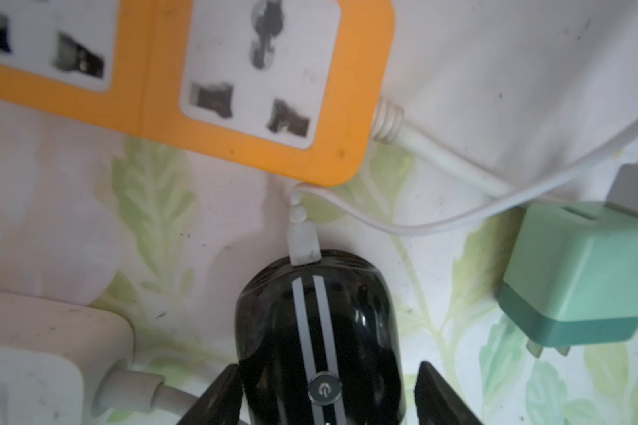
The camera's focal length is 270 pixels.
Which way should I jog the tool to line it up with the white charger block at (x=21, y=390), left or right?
Relative to the end effector, the white charger block at (x=21, y=390) falls on the left.
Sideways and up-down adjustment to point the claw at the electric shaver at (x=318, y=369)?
Relative to where the gripper currently aims, the electric shaver at (x=318, y=369) lies 0.4 cm to the left and 1.9 cm up.
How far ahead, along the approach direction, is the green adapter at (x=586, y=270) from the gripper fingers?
Ignoring sideways offset, the green adapter at (x=586, y=270) is ahead of the fingertips along the gripper's pointing direction by 1.1 cm.
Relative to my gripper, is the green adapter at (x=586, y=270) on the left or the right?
For alignment with the green adapter at (x=586, y=270), the direction of travel is right.
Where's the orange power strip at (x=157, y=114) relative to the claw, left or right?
To center on the orange power strip at (x=157, y=114), the arm must translate left.
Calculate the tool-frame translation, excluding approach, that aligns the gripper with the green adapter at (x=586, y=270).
To center the green adapter at (x=586, y=270) on the tool axis, the gripper moves 8.5 cm to the right and 3.6 cm up.
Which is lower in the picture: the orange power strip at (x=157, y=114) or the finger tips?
In the picture, the finger tips appear lower than the orange power strip at (x=157, y=114).
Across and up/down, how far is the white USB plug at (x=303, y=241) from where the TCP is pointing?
The alignment correction needed for the white USB plug at (x=303, y=241) in the gripper's own frame is 1.0 cm to the left and 4.2 cm up.
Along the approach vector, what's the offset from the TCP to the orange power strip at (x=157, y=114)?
Moving straight along its axis, the tool tip reaches the level of the orange power strip at (x=157, y=114) after 1.0 cm.
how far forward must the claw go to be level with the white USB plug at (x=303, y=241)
The approach depth from the fingertips to the white USB plug at (x=303, y=241) is about 1.9 cm.
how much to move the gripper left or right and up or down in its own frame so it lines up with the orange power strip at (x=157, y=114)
Aligning the claw with the orange power strip at (x=157, y=114) in gripper coordinates takes 4.4 cm to the left and 8.2 cm up.
